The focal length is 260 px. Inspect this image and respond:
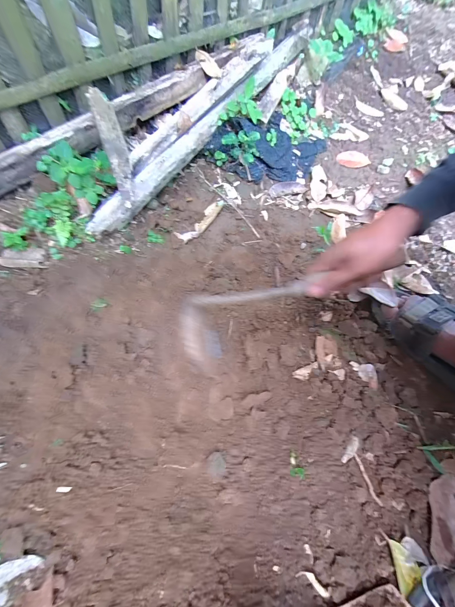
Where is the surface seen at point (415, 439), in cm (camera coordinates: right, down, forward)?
(32.2, 23.2, 44.5)

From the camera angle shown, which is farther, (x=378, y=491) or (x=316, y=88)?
(x=316, y=88)

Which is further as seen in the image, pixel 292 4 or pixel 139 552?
pixel 292 4

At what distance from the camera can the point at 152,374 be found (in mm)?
477

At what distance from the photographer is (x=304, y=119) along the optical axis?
0.74 meters

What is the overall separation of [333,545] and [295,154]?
833 millimetres

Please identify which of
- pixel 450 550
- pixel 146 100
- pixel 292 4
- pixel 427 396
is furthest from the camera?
pixel 292 4

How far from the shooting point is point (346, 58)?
81.7 centimetres

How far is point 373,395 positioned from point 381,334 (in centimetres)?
13.5

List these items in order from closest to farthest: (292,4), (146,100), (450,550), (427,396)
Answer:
(450,550)
(427,396)
(146,100)
(292,4)

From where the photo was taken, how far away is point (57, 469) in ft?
1.34

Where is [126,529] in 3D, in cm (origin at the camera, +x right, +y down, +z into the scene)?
(-15.1, 33.8, 39.0)

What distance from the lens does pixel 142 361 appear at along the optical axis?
48.5 centimetres

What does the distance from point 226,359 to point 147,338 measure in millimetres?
158

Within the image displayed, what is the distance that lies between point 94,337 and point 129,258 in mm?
171

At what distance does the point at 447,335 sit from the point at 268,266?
0.35 metres

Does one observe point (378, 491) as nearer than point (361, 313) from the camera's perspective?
Yes

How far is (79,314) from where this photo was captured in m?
0.50

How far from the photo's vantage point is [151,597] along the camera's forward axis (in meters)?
0.36

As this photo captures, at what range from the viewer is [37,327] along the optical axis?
474 millimetres

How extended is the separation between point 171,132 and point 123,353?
0.47 meters

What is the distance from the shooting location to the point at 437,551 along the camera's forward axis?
0.38 m

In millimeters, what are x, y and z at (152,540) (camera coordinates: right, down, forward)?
(-113, 352, 389)
